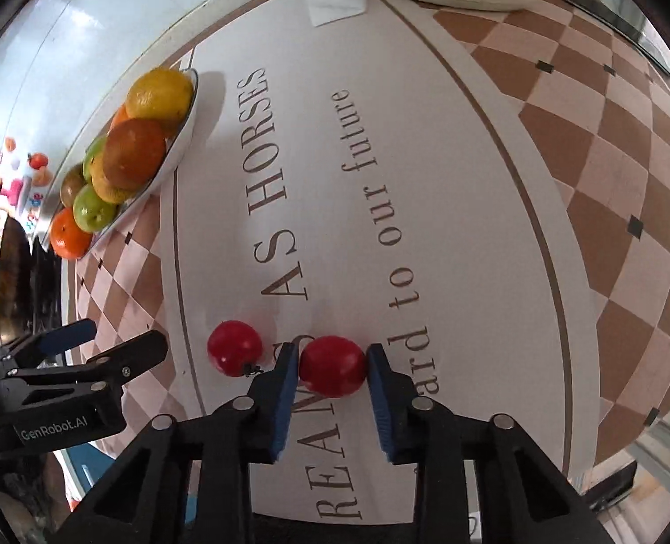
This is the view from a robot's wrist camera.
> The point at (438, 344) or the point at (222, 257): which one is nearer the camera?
point at (438, 344)
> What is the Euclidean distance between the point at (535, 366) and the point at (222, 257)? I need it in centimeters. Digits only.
19.0
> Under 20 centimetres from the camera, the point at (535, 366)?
yes
